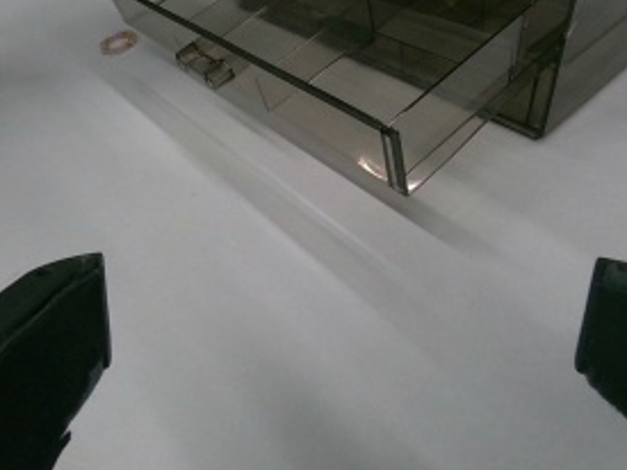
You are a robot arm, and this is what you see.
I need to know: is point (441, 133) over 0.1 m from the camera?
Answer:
yes
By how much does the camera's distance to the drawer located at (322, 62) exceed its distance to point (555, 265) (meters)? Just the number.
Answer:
0.107
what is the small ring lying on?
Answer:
the white surface
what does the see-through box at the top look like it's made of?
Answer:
it looks like it's made of tinted clear plastic.
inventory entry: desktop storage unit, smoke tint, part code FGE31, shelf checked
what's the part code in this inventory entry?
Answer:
FGE31
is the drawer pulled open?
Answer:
yes, the drawer is pulled open.
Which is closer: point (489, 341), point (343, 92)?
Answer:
point (489, 341)
